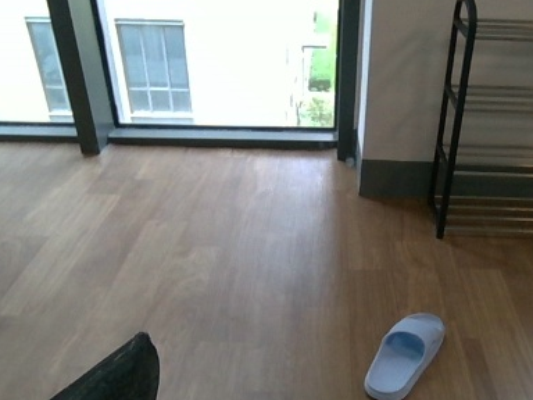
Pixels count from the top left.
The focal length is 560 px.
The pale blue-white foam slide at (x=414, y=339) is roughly 86 mm across.
